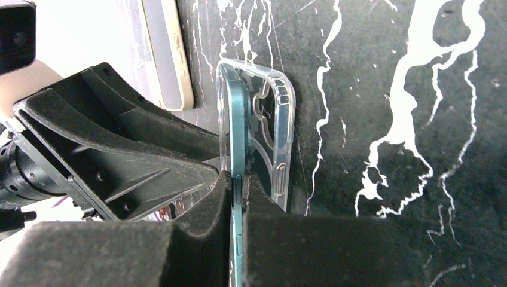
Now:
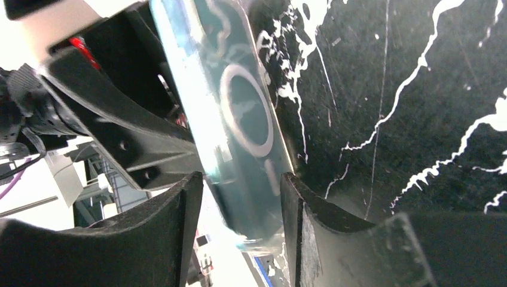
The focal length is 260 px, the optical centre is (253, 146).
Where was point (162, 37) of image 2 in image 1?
moved
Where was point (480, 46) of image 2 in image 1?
[343, 147]
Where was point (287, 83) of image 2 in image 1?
hidden
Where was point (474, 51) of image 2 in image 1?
[341, 149]
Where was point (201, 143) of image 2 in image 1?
moved
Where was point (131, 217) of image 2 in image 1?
on the gripper
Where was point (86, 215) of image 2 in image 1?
out of view
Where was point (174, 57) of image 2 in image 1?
moved
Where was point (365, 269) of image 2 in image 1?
on the gripper
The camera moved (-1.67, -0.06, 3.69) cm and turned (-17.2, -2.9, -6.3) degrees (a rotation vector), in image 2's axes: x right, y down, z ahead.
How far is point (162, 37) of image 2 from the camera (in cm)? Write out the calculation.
Match in image 1: it moved, so can't triangulate
Depth ≈ 12.9 cm
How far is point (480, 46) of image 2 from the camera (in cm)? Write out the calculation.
Match in image 1: (343, 147)
Lens distortion: small
With the camera's turn undone = (343, 147) rotated by (17.2, 2.9, 6.3) degrees = (366, 78)
Parallax in x = 366 - 480 = -114 px
Pixels from centre = 366 - 253 = 113 px
Depth = (focal length * move right - pixels from centre * move ahead) / parallax = (260 * (-1.67) - 113 * 3.69) / (-114) = (-434.2 - 416.97) / (-114) = -851.17 / (-114) = 7.5 cm
